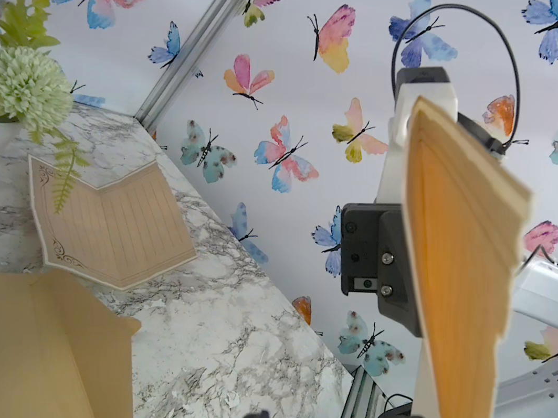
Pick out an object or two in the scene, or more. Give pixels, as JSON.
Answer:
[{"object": "letter paper", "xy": [460, 262]}]

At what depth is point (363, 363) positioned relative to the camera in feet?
2.506

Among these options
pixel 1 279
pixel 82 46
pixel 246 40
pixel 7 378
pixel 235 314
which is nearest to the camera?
pixel 7 378

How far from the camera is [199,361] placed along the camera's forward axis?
0.480 metres

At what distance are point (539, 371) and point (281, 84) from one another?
2.232 ft

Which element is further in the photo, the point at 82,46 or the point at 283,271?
the point at 283,271

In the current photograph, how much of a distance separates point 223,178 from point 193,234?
217 millimetres

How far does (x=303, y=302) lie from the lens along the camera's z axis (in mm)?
812

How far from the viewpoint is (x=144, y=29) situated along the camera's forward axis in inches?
29.25

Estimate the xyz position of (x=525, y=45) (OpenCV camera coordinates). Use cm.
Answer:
(45.3, -28.1, 60.3)

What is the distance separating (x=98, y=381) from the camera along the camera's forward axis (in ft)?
1.196

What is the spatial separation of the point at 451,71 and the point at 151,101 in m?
0.659

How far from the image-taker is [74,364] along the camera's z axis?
0.375 m

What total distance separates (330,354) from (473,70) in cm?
60.0

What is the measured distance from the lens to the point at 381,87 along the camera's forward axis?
0.712m

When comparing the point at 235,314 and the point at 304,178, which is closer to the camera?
the point at 235,314

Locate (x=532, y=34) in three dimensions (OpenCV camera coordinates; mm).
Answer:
(462, -298, 597)

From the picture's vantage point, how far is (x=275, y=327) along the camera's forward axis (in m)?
0.651
